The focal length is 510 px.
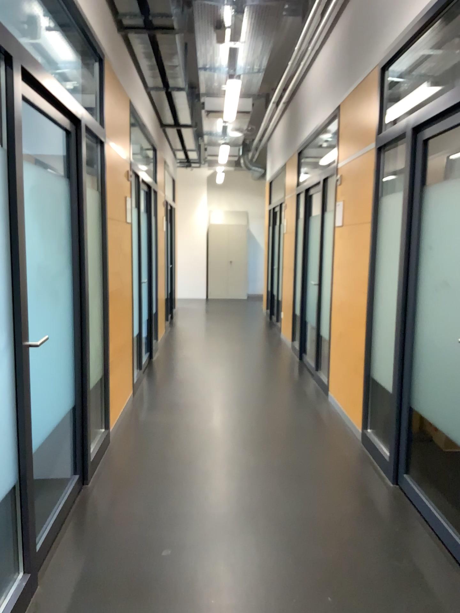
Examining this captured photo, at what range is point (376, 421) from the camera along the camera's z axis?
3.33 meters

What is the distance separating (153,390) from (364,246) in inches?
92.4

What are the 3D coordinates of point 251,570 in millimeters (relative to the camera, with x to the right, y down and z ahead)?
(90, 1153, 2230)

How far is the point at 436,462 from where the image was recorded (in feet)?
11.2

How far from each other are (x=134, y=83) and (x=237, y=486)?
11.1ft

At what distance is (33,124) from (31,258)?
1.63 metres

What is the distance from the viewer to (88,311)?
3.32 m

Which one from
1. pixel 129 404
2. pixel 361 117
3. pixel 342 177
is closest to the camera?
pixel 361 117

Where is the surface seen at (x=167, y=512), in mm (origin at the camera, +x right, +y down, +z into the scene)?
(-331, 1089, 2688)

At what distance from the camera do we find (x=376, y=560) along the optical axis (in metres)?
2.32

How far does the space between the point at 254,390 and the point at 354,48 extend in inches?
120

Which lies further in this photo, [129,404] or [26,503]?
[129,404]

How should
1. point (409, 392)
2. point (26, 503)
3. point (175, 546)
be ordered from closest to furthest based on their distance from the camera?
point (26, 503) < point (175, 546) < point (409, 392)

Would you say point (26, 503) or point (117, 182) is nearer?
point (26, 503)

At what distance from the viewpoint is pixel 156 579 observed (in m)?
2.15

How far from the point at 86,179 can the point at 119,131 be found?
91cm

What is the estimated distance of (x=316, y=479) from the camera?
3.10 meters

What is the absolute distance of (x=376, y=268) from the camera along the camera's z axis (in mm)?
3500

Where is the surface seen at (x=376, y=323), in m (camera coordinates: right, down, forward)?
(0.98, 0.13, 3.46)

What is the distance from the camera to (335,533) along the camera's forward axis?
99.2 inches

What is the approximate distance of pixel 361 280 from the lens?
3848 millimetres

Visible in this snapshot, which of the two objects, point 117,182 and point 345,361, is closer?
point 117,182

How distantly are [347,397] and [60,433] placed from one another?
2171 mm
